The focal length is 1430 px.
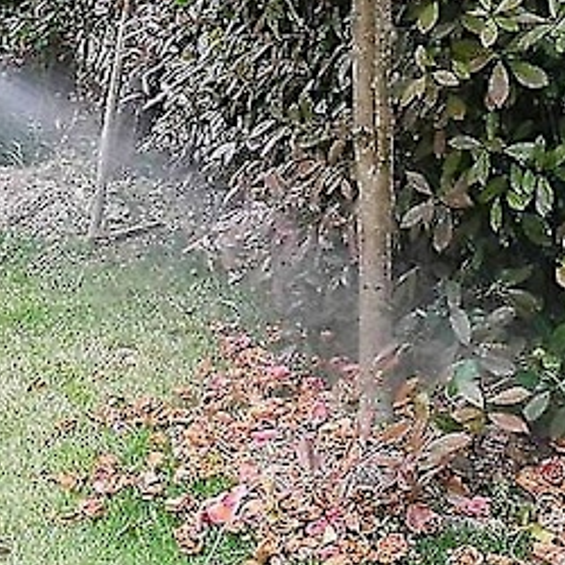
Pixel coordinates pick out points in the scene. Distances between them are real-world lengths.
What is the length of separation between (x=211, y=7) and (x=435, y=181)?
614mm

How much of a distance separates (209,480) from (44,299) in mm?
1129

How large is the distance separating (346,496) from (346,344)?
59 centimetres

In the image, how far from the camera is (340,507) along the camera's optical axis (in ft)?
7.19

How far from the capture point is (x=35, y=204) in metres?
4.09

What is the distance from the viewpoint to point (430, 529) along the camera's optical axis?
2.14 m

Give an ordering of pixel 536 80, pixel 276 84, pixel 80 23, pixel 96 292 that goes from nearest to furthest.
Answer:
pixel 536 80
pixel 276 84
pixel 96 292
pixel 80 23

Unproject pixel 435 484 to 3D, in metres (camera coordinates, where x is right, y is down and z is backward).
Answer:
(0.23, 0.30, -2.21)

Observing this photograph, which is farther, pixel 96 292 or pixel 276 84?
pixel 96 292

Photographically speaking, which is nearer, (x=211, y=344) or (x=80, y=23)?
(x=211, y=344)

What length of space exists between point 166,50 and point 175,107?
173 millimetres

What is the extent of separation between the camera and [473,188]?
2.33 meters

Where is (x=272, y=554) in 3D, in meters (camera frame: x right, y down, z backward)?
(-0.02, 0.38, -2.09)

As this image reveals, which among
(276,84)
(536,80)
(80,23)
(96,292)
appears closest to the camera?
(536,80)

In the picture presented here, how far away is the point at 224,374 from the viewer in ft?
9.19

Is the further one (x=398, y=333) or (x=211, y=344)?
(x=211, y=344)

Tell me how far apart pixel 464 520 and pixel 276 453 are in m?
0.36

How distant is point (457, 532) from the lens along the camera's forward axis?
2149 millimetres

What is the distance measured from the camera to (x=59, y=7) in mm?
4164

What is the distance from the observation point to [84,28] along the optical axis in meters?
4.12

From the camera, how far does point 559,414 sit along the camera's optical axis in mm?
2290

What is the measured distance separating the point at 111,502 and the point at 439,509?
50cm

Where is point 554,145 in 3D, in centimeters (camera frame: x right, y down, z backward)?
(42, -21, -225)
